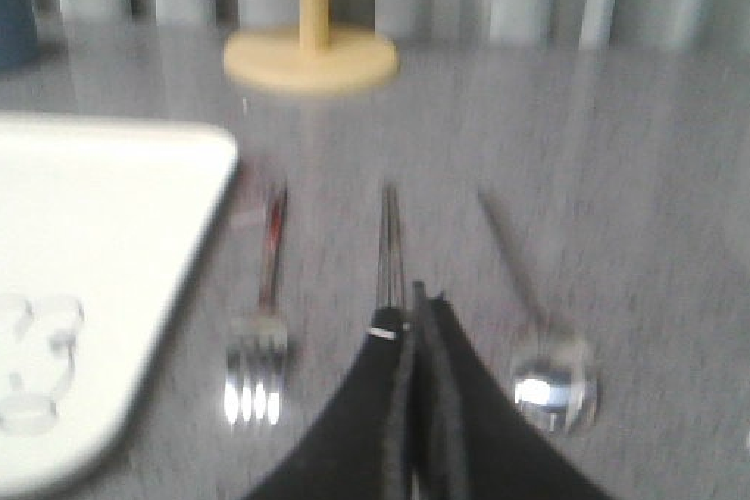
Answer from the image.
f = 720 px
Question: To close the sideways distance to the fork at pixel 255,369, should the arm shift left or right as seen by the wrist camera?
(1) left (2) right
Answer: (1)

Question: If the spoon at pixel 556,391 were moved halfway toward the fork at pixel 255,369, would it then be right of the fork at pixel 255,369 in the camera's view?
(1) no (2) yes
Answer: (2)

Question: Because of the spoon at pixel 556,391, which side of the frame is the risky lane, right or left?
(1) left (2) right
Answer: (2)

